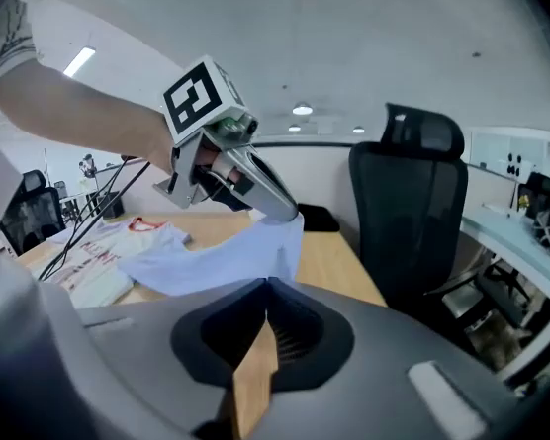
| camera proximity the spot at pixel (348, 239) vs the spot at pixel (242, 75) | The spot at pixel (348, 239) |
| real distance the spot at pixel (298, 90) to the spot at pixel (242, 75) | 188.8 cm |
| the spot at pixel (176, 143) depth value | 11.4 cm |
